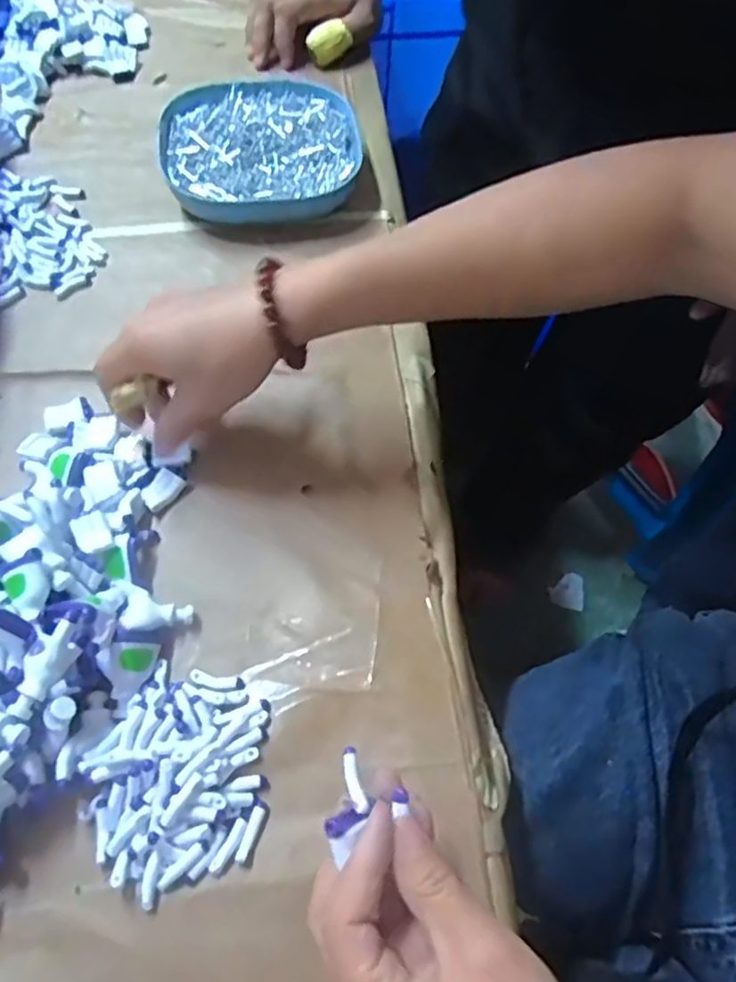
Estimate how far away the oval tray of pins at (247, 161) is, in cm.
50.5
